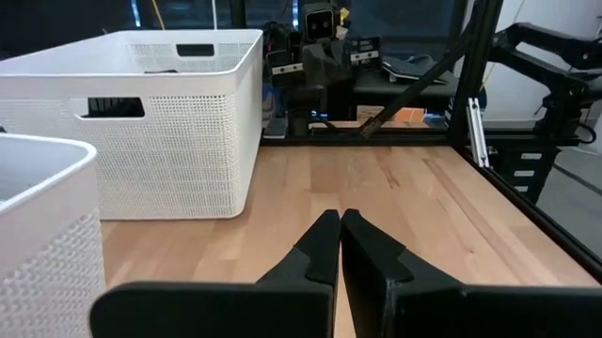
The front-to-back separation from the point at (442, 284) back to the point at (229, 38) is 59 centimeters.
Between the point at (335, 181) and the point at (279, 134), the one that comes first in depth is the point at (335, 181).
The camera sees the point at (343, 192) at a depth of 52 centimeters.
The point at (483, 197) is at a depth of 51 centimeters.
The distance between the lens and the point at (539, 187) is 75 centimeters.
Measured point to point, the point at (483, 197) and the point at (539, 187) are 37 centimeters apart.
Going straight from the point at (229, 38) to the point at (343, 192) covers 41 centimeters.
